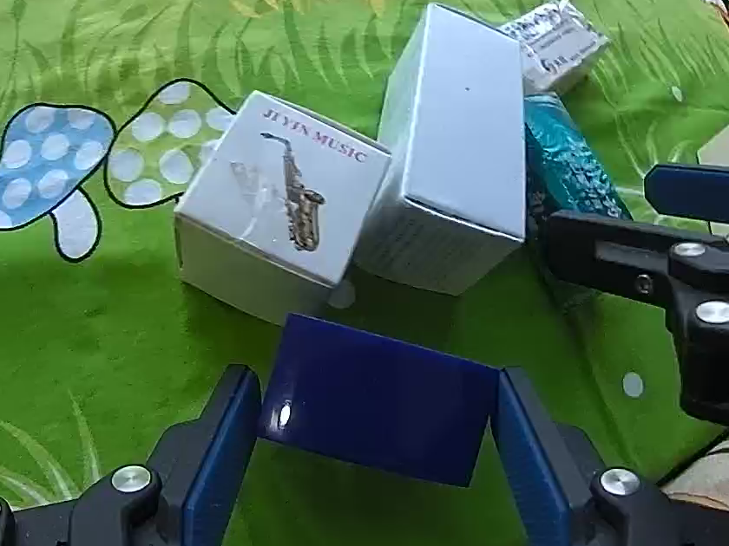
Prompt: What's the minimum gripper opening that fits around the small printed white box at (268, 221)? I need it in cm. Answer in a sentence.
Response: I'd say 3.9 cm.

Prompt: Between the dark blue box at (360, 397) and the small printed white box at (268, 221), how far is it? I need it in cm. Answer in a sentence.
Response: That's roughly 4.3 cm.

Prompt: The dark blue box at (360, 397) — depth? I need it in cm. Tell me briefly.
Response: 10.9 cm.

